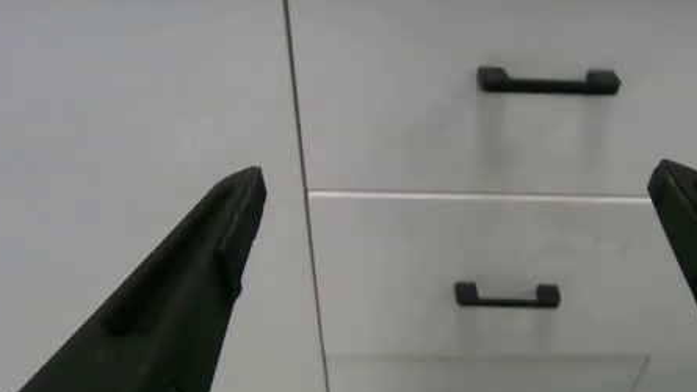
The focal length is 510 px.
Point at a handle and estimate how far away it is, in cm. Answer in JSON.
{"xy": [602, 85], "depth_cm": 36.7}
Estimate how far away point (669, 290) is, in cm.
52.2
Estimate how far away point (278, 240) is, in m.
0.455
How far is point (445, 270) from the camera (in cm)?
48.7
